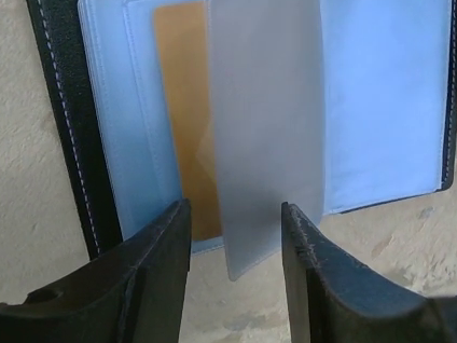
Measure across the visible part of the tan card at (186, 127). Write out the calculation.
Actual span ≈ 8.3 cm
Endpoints: (178, 4), (195, 240)
Span in the image = √((195 - 178)² + (240 - 4)²) = 237 px
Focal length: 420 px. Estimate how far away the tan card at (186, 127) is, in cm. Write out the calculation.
Distance from the camera = focal length · actual span / span in the image = 420 · 8.3 / 237 = 14.7 cm
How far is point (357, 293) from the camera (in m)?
0.071
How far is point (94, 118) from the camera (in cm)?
12.9
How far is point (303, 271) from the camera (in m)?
0.086
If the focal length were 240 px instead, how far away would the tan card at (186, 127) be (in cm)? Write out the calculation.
Distance from the camera = focal length · actual span / span in the image = 240 · 8.3 / 237 = 8.4 cm
